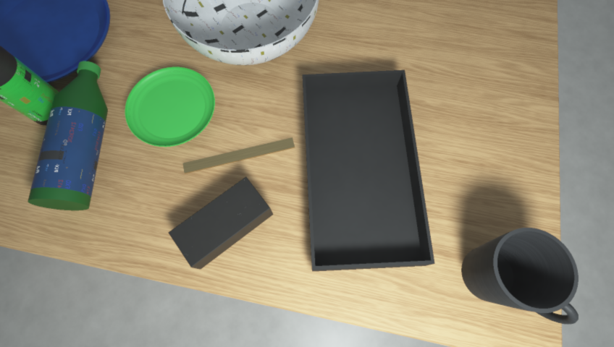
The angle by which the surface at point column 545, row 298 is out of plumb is 4°.
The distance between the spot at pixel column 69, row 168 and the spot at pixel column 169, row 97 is 7 inches.
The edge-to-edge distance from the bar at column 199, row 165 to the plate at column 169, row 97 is 1 inch.
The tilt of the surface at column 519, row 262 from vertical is 5°.
